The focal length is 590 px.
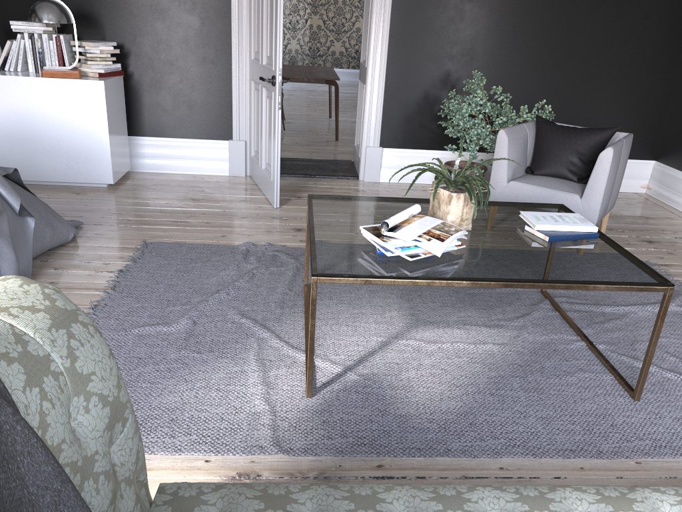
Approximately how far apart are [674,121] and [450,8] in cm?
243

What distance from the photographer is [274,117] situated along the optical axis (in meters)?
4.56

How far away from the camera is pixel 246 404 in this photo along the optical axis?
2.38 m

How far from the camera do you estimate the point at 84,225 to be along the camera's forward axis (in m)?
4.17

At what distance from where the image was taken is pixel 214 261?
370 centimetres

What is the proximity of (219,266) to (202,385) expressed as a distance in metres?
1.27

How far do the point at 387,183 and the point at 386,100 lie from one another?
780mm

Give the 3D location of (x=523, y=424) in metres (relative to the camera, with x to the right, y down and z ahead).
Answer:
(0.73, 0.63, 2.37)

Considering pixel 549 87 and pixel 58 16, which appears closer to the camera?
pixel 58 16

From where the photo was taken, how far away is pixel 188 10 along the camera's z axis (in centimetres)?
511

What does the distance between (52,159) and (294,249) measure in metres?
2.39

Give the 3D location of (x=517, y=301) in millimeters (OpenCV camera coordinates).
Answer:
(1029, 193, 3438)

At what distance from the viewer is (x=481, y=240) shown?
269cm

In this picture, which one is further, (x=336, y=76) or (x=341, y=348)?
(x=336, y=76)

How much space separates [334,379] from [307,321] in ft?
1.60

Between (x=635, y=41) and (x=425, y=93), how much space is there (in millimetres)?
1980

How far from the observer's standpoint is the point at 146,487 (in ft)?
4.52

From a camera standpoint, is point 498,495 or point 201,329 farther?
point 201,329

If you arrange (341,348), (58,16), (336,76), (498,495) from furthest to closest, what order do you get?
(336,76) → (58,16) → (341,348) → (498,495)

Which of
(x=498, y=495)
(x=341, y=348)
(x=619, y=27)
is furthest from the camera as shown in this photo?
(x=619, y=27)

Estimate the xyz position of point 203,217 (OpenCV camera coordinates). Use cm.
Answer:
(-105, -39, 450)

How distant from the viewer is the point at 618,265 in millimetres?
2510

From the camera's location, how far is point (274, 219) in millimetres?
4558
